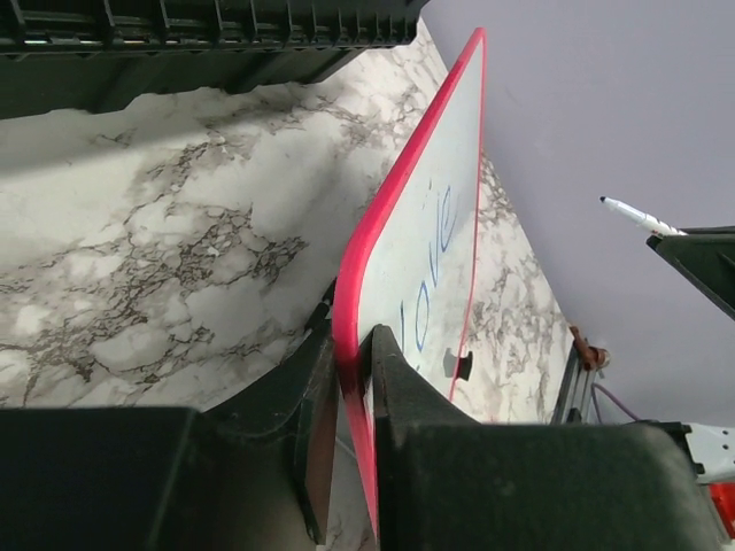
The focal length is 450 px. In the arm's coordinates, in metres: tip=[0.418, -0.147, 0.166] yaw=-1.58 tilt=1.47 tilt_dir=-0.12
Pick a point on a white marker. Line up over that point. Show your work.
White marker: pixel (649, 223)
Going straight down, the gripper lands at: (154, 418)
Offset right in the picture ≈ 0.205 m
Offset up in the picture ≈ 0.127 m
Picture right, in the arm's axes = (cos(yaw), sin(yaw)) = (cos(-1.58), sin(-1.58)) = (-0.009, -1.000)
Picture up, in the arm's axes = (-sin(yaw), cos(yaw)) = (1.000, -0.009)
Move = offset right × picture right + offset up × picture up = 0.205 × (-0.009, -1.000) + 0.127 × (1.000, -0.009) = (0.125, -0.206) m
Target = tip + move = (0.418, -0.147) + (0.125, -0.206) = (0.543, -0.353) m
Length of the move = √(0.125² + (-0.206)²) = 0.241 m
Lined up to begin with (within 0.02 m)? 0.241 ≥ 0.02, so no
